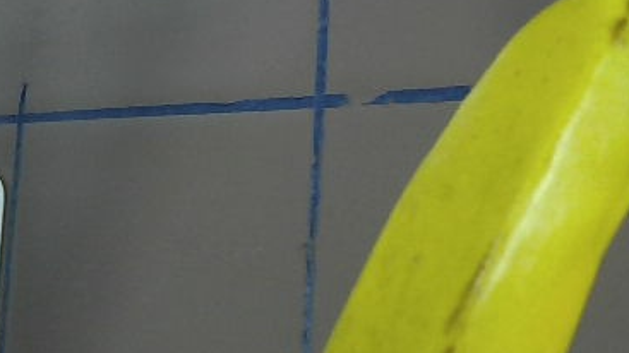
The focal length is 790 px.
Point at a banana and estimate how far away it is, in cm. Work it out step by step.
Position in the image: (449, 341)
Opposite edges: (384, 229), (579, 314)
Span in the image = √((579 - 384)² + (314 - 229)²) = 213 px
True span ≈ 3.2 cm
Distance from the camera = focal length × true span / span in the image = 790 × 3.2 / 213 = 11.9 cm
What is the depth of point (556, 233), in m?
0.12
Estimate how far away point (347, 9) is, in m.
0.60
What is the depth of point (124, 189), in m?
0.73
